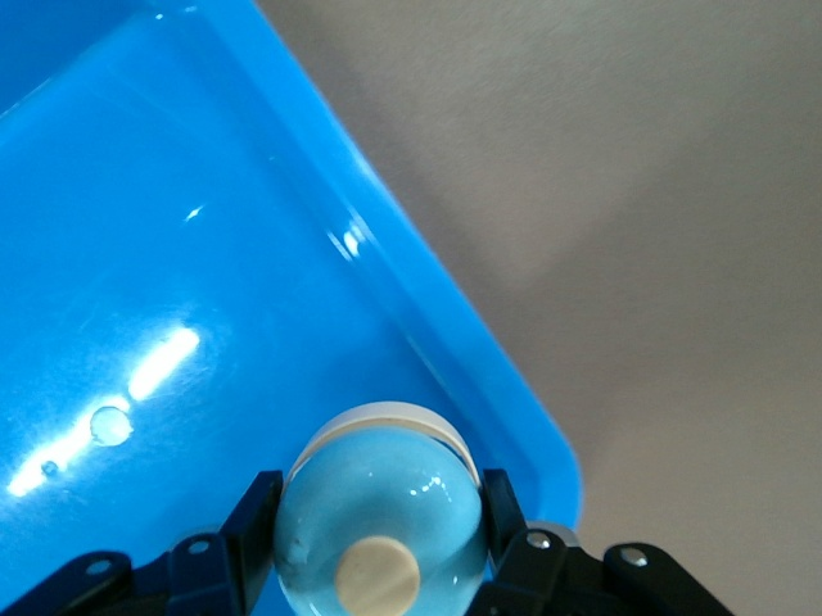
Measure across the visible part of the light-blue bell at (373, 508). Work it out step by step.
Physical size ≈ 5.3 cm
Endpoints: (278, 508), (482, 508)
Size in the image = 482 - 278 = 204 px
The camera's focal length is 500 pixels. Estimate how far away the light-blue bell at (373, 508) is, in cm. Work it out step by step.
Distance from the camera = focal length * physical size / size in the image = 500 * 5.3 / 204 = 13.0 cm
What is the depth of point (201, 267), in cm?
18.1
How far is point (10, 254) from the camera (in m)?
0.177
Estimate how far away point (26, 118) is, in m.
0.172
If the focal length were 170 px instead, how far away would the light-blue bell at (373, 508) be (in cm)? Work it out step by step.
Distance from the camera = focal length * physical size / size in the image = 170 * 5.3 / 204 = 4.4 cm
